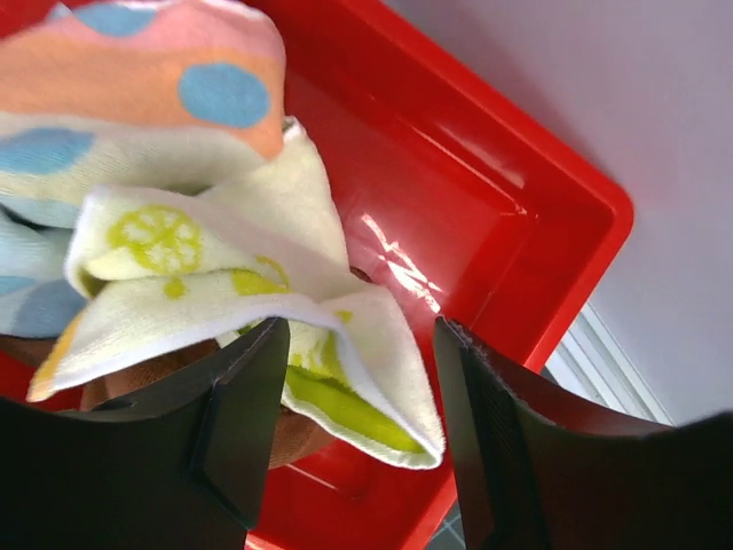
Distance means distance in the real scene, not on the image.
The spot at x=156, y=350 lies at a distance from the spot at x=708, y=194 of about 26 centimetres.
The camera's distance to the spot at x=140, y=96 comes out to 21 centimetres.
Comparing the spot at x=708, y=194 with the spot at x=156, y=350, the nearer to the camera is the spot at x=156, y=350.
